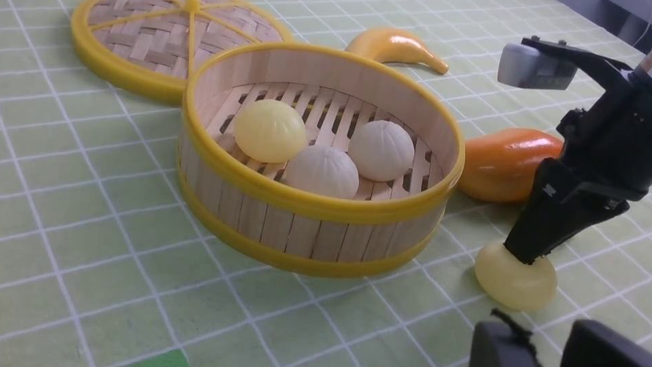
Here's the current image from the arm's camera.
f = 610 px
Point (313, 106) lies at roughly 56 cm from the camera.
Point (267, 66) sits 55 cm from the camera.
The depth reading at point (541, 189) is 41 cm.
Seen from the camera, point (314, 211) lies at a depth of 39 cm.
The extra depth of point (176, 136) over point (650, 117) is 15 cm.
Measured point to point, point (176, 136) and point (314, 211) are 18 cm apart.
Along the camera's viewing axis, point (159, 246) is 41 cm out.
